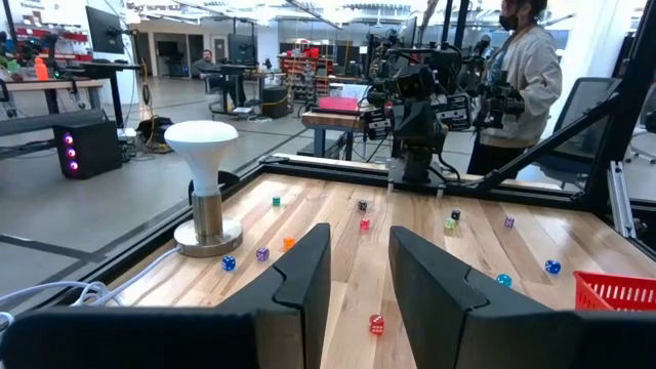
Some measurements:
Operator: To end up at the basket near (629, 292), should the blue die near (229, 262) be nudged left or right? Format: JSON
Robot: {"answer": "right"}
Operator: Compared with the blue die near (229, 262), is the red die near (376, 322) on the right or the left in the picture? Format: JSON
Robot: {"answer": "right"}
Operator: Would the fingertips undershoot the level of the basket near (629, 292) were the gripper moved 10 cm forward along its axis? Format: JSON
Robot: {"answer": true}
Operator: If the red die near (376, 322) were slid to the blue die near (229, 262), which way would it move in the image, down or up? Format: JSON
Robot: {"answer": "up"}
